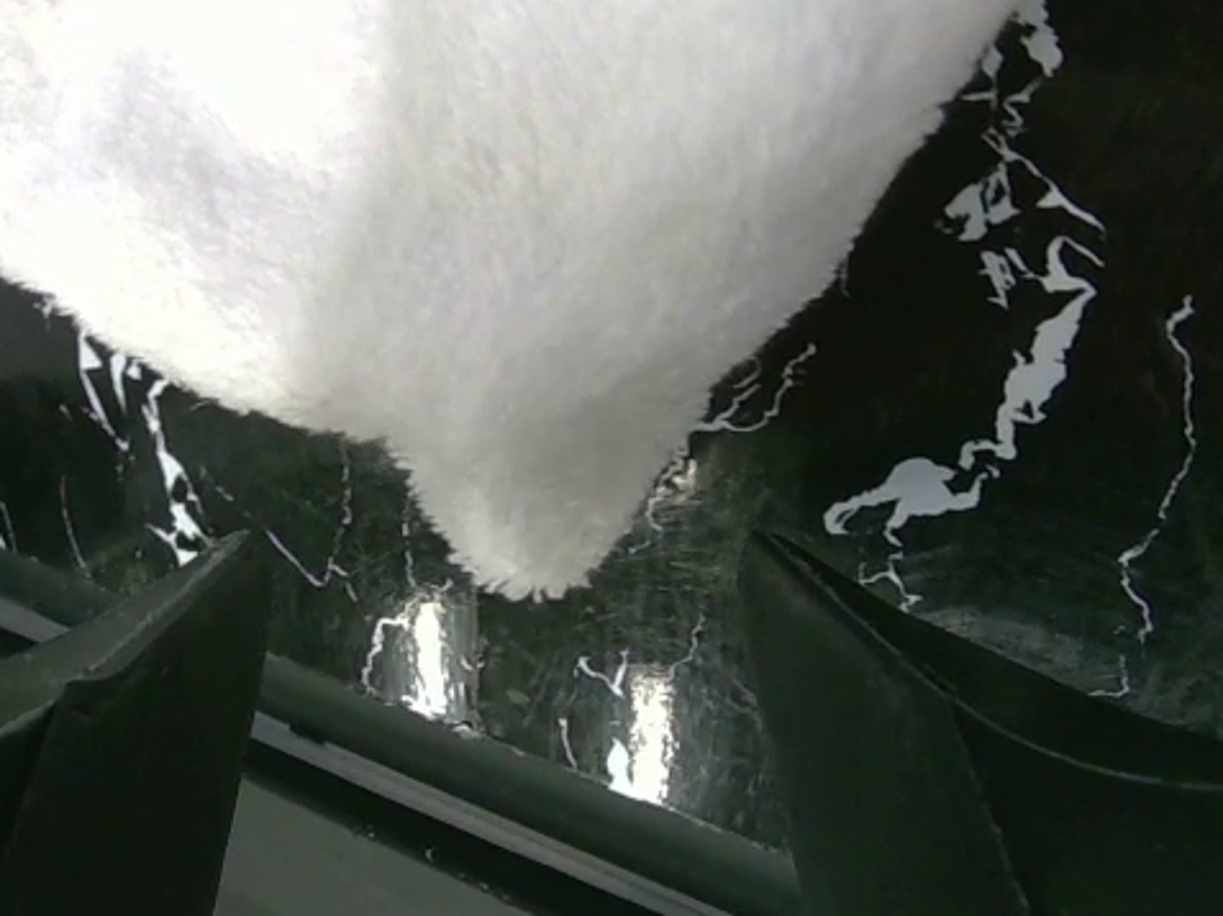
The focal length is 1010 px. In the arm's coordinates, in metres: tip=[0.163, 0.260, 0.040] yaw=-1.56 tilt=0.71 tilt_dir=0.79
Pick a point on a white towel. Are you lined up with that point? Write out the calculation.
White towel: at (434, 124)
Going straight down, the gripper lands at: (598, 483)
Offset right in the picture ≈ -0.006 m
Offset up in the picture ≈ 0.062 m
Picture right, in the arm's axes = (cos(yaw), sin(yaw)) = (cos(-1.56), sin(-1.56)) = (0.011, -1.000)
Picture up, in the arm's axes = (-sin(yaw), cos(yaw)) = (1.000, 0.011)
Move = offset right × picture right + offset up × picture up = -0.006 × (0.011, -1.000) + 0.062 × (1.000, 0.011) = (0.062, 0.007) m
Target = tip + move = (0.163, 0.260) + (0.062, 0.007) = (0.225, 0.267) m
Distance to move = √(0.062² + 0.007²) = 0.062 m
Lined up (within 0.02 m)? 0.062 ≥ 0.02, so no
